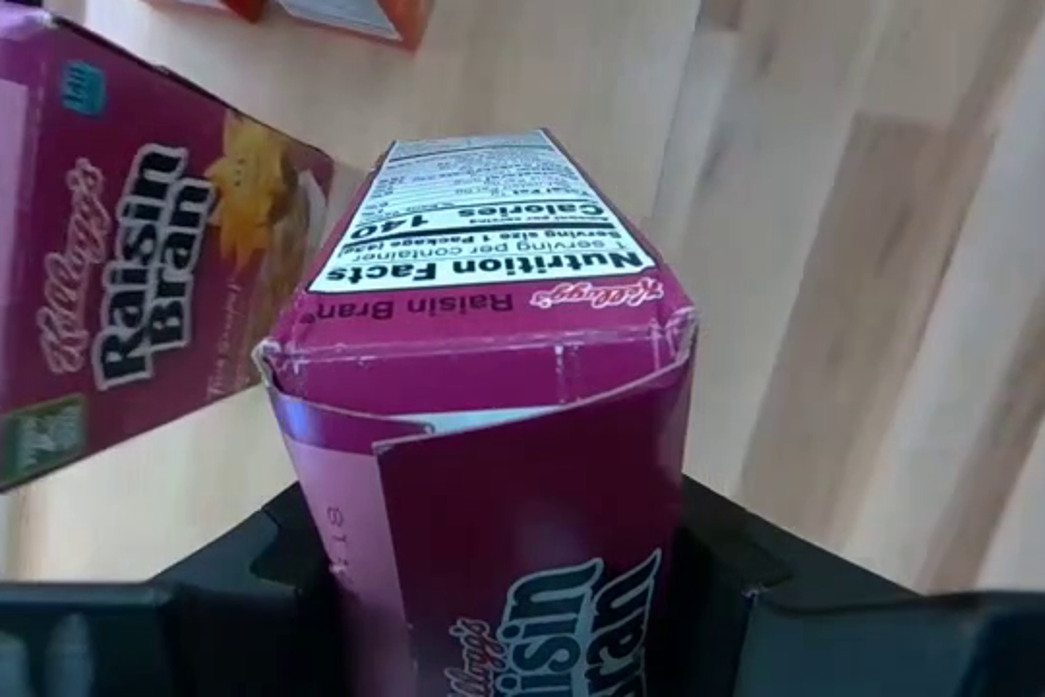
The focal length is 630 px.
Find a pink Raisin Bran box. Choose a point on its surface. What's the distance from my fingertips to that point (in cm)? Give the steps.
Where the fingertips would meet: pixel (493, 464), depth: about 11.0 cm
Pink Raisin Bran box: pixel (477, 355), depth: about 5.3 cm
Ahead = object depth - fingertip depth = 5.3 - 11.0 = -5.7 cm
Right of the fingertips: about -0.7 cm
Down from the fingertips: about -1.9 cm
Distance = sqrt(ahead^2 + right^2 + down^2) = sqrt((-5.7)^2 + (-0.7)^2 + (-1.9)^2) = 6.0 cm
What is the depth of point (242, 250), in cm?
15.2
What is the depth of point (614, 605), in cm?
6.4
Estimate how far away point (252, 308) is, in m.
0.164
